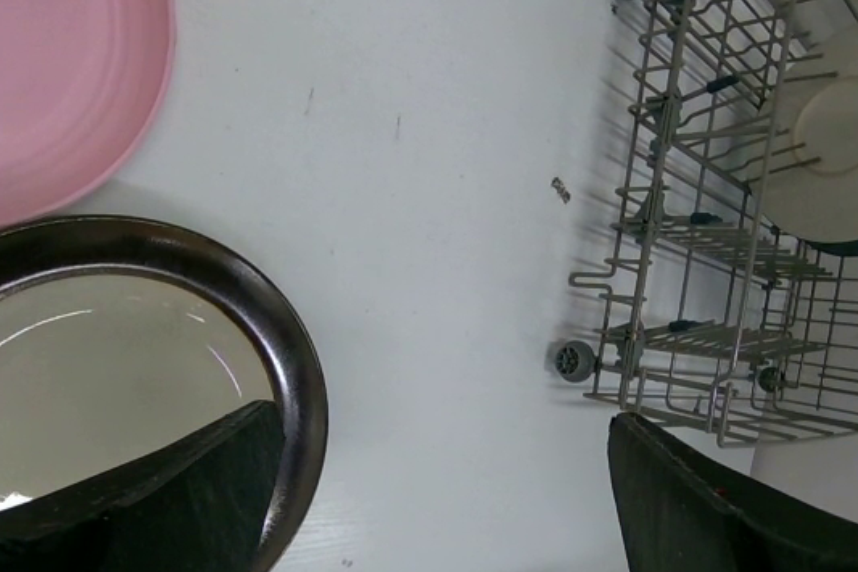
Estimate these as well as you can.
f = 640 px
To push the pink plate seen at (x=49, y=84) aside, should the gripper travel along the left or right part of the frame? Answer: left
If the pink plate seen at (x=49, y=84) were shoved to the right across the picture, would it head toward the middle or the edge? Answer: the middle
